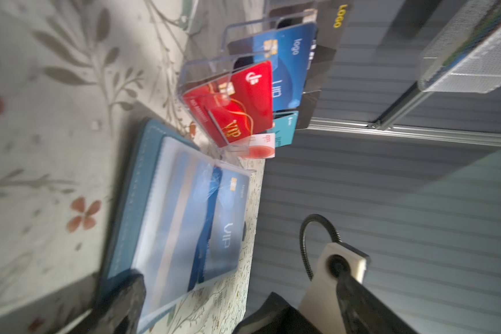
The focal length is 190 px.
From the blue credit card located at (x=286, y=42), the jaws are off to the left as seen in the photo.
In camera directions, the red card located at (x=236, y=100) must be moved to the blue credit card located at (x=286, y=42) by 3 centimetres to the right, 3 centimetres up and 1 centimetre back.
